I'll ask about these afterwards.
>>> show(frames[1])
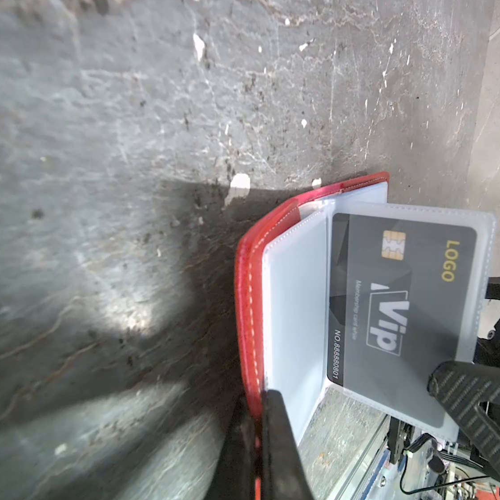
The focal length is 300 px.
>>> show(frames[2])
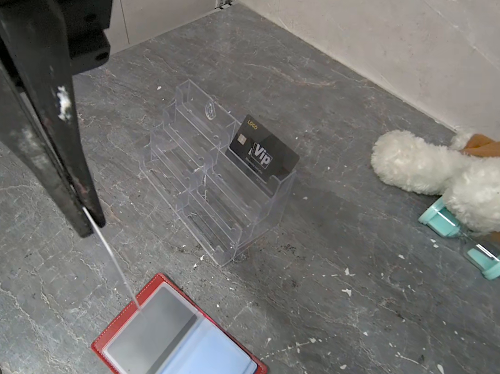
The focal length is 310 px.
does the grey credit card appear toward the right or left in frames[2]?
Left.
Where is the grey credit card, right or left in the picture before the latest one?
Right.
